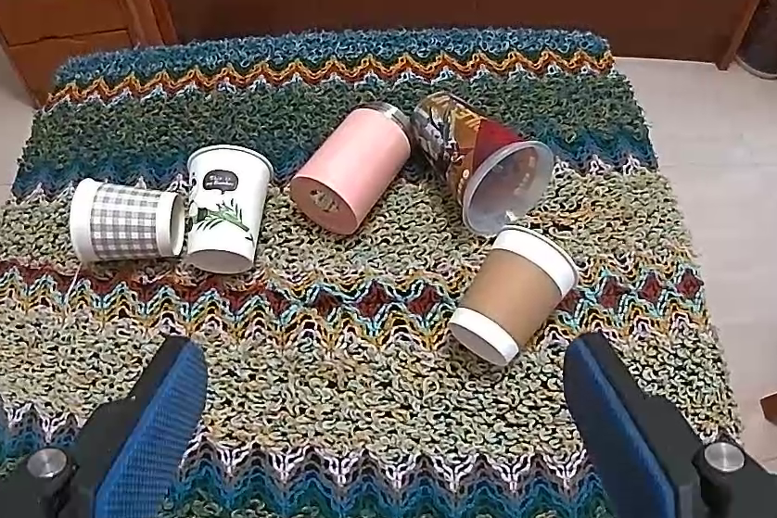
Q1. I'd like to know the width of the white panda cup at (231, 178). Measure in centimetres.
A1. 5.7 cm

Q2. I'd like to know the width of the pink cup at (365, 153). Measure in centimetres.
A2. 6.3 cm

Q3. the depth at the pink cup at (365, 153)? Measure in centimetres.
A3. 45.7 cm

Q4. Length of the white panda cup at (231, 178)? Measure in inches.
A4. 4.0 in

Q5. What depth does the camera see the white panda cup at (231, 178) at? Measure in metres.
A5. 0.435 m

